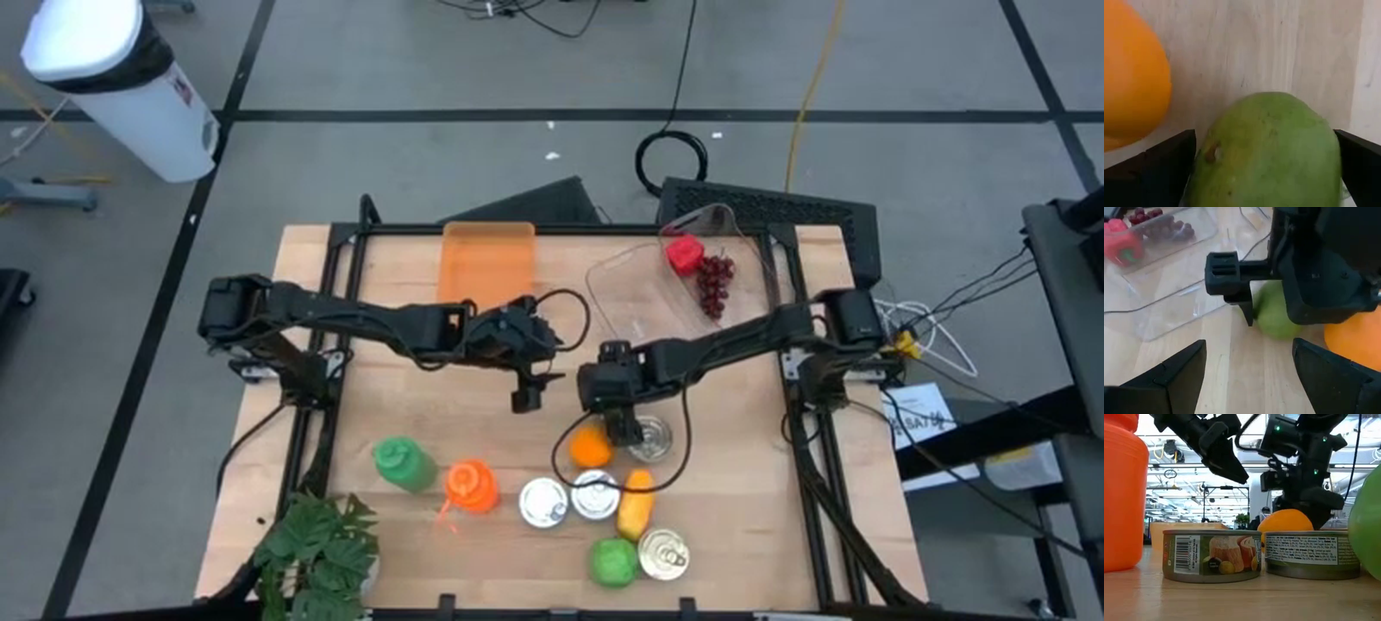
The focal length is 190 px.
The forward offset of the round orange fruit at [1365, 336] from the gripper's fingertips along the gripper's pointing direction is 2.7 inches.
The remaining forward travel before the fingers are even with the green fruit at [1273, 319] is 4.1 inches.
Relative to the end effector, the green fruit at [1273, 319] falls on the right.
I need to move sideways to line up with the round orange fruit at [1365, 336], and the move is 4.9 inches right.
